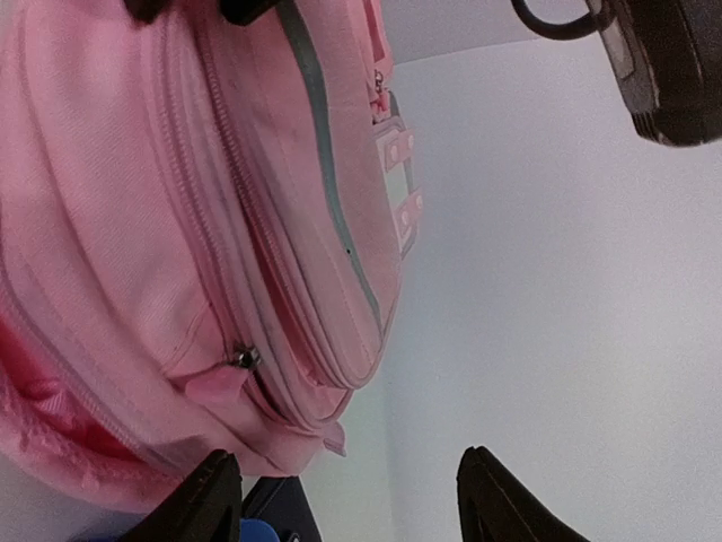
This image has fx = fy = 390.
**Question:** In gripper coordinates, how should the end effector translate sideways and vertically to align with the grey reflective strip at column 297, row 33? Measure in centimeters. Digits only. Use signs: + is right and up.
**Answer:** [-2.3, 11.1]

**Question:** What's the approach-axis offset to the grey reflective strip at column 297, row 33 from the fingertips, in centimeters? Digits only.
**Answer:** 9.1

